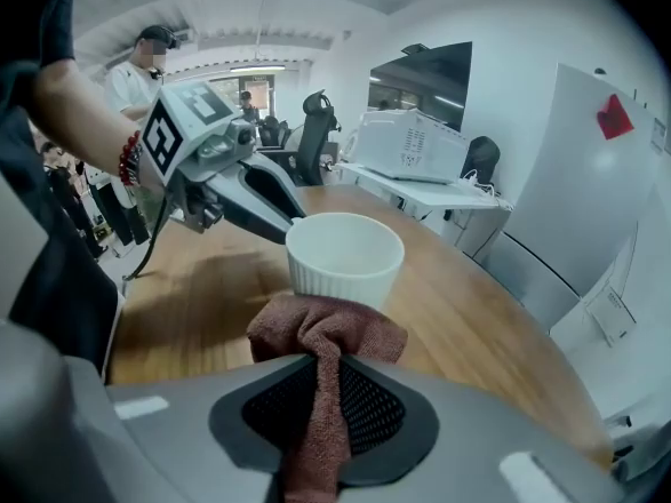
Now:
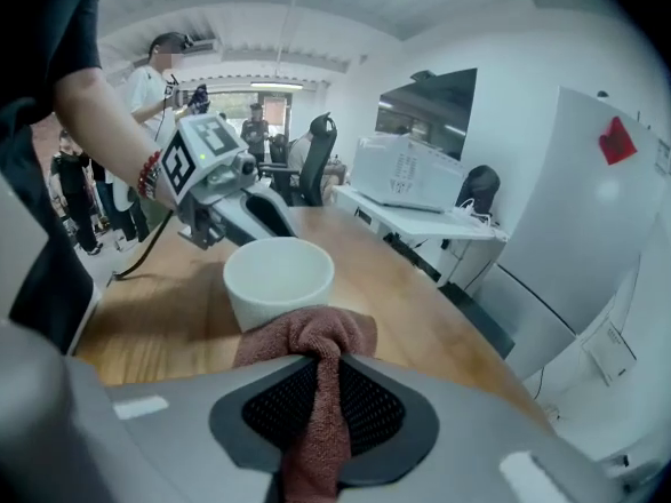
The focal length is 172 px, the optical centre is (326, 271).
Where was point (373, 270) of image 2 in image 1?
[407, 241]
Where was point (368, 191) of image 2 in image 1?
[376, 166]
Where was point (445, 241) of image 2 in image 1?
[447, 212]
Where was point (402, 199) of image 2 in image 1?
[412, 172]
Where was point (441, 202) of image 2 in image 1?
[448, 174]
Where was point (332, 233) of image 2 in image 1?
[356, 209]
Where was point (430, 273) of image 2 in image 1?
hidden
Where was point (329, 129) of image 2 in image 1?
[324, 107]
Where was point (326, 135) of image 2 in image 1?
[322, 113]
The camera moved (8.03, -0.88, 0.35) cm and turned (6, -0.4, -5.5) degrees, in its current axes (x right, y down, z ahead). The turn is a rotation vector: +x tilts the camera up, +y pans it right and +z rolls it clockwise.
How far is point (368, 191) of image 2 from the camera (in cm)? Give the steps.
Same point in image 1: (376, 166)
Lens distortion: too large to triangulate
Depth by eye ~ 70.2 cm
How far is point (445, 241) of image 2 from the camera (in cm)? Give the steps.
Same point in image 1: (447, 212)
Lens distortion: too large to triangulate
Depth by eye ~ 143.5 cm
